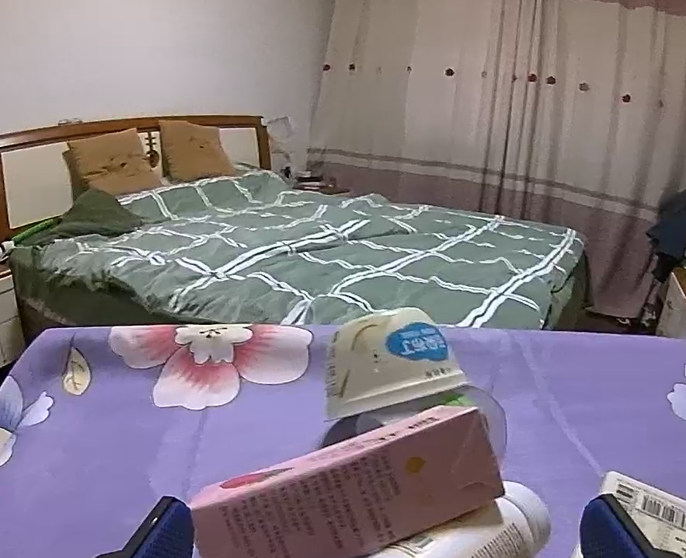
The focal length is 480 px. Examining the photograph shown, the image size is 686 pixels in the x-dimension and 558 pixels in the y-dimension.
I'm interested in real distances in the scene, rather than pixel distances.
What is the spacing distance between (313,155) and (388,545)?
144.30 inches

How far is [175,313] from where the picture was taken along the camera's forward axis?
105.9 cm

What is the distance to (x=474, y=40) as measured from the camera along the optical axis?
9.487ft

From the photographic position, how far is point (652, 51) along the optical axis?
2296 millimetres

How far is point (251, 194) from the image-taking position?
8.041ft

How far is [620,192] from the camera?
8.516ft

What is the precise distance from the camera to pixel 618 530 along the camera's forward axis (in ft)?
0.255

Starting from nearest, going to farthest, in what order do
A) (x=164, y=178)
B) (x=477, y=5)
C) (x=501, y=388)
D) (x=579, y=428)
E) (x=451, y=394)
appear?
(x=451, y=394)
(x=579, y=428)
(x=501, y=388)
(x=164, y=178)
(x=477, y=5)

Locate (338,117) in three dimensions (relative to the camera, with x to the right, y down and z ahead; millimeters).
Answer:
(-50, -1229, 3489)

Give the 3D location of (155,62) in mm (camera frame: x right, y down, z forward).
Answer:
(-1040, -1245, 2337)

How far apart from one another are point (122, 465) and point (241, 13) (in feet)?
10.319

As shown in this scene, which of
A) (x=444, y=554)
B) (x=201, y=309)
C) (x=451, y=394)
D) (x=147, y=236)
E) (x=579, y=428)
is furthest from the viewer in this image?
(x=147, y=236)

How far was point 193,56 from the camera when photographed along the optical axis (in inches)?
99.81

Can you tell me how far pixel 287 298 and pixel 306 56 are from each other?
291.4 cm

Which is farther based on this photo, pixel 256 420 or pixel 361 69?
pixel 361 69

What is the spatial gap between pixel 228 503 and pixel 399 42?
352.6 cm

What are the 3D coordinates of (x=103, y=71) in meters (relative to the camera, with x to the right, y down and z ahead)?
(-1.223, -1.117, 2.082)

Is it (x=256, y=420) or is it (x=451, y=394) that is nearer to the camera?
(x=451, y=394)

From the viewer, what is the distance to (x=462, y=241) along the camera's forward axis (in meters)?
1.665

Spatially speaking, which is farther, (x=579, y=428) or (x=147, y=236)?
(x=147, y=236)

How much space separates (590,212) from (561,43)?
3.758 feet

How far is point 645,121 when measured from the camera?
243.4 cm

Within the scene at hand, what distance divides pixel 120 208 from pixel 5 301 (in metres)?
0.587
